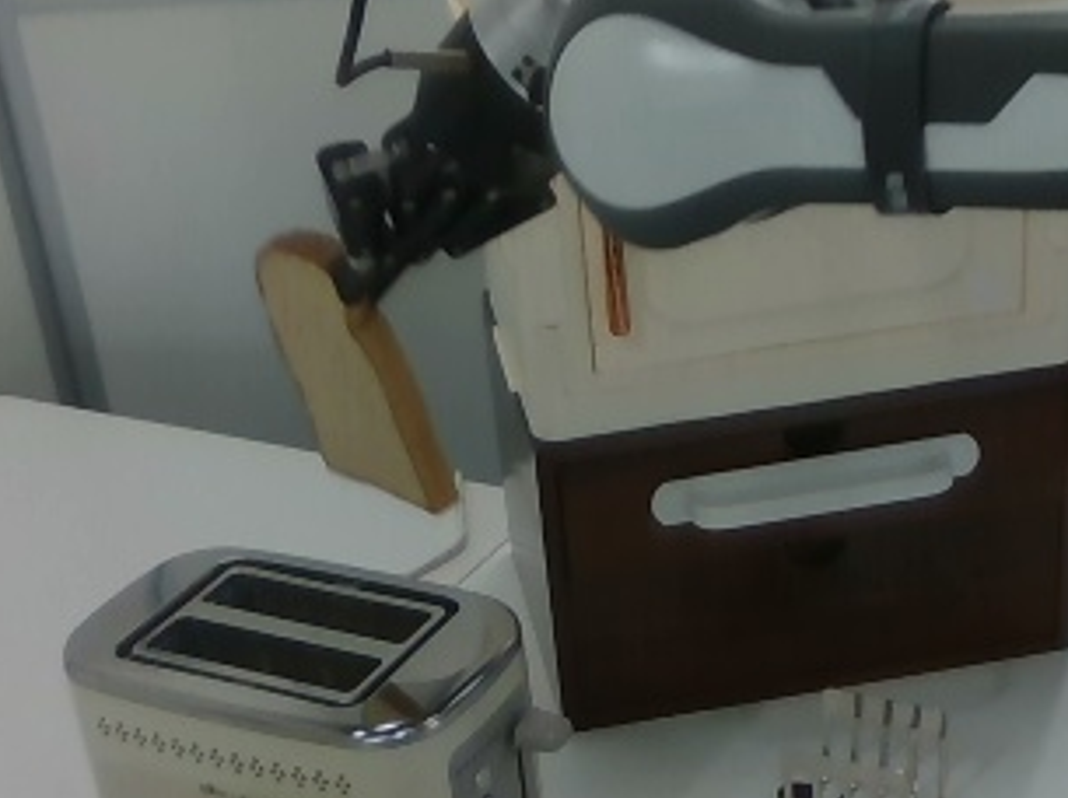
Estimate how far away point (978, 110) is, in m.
0.683
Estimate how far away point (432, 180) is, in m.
0.958
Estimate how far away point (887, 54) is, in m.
0.694
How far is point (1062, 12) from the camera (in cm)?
67.6
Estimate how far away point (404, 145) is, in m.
0.943
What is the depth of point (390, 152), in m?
0.945
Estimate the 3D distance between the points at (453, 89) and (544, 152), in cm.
4.7
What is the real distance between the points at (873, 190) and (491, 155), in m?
0.255
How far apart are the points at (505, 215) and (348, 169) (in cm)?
10.0
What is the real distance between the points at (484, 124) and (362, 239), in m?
0.102
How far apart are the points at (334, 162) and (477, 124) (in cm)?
7.3
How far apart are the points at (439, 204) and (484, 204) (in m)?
0.026
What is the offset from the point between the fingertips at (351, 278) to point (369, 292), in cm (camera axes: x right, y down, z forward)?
0.9, 0.7, -0.3
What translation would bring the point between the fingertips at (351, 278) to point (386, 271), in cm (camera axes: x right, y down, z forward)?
1.9, -0.1, -1.5
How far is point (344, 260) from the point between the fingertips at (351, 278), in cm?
2.7
